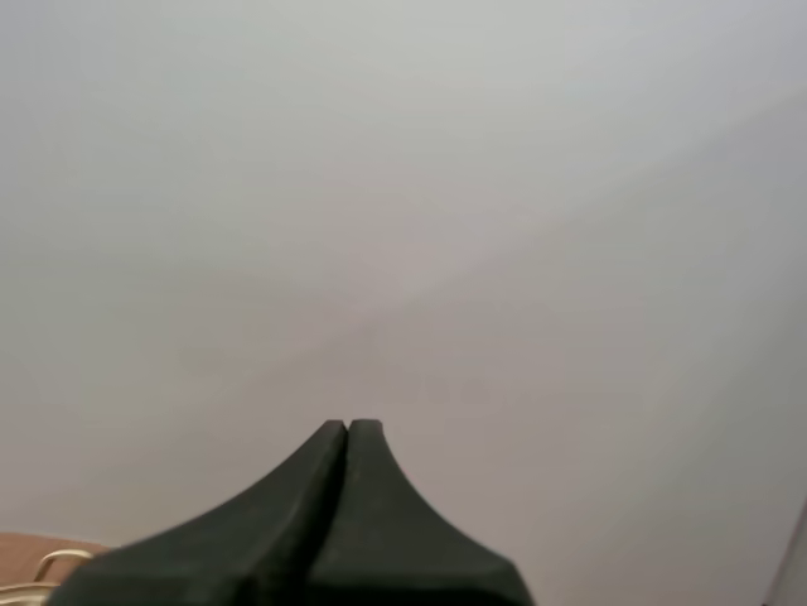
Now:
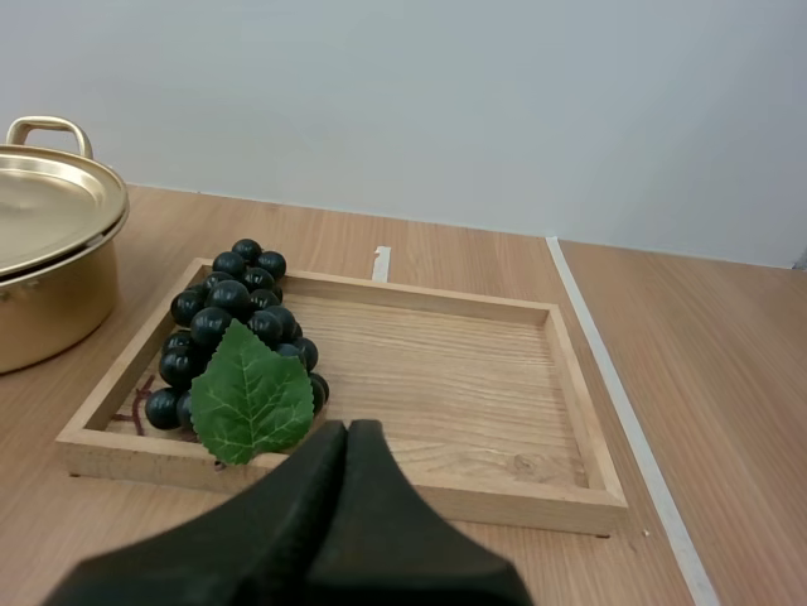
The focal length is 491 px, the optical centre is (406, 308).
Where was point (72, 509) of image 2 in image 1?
out of view
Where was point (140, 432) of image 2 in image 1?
out of view
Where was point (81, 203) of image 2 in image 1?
out of view
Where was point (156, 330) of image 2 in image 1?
out of view
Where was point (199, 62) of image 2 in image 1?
[218, 462]
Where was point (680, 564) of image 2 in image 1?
out of view
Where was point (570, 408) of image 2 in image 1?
out of view
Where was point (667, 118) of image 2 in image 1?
[614, 516]
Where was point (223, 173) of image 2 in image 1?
hidden
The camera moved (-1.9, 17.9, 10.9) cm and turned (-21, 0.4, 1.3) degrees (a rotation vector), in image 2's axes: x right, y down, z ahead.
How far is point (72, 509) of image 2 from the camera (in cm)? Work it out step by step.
In image 1: out of view, so can't triangulate
Depth by eye ≈ 21.5 cm
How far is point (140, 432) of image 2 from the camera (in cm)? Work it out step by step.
In image 1: out of view, so can't triangulate
Depth by eye ≈ 24.0 cm
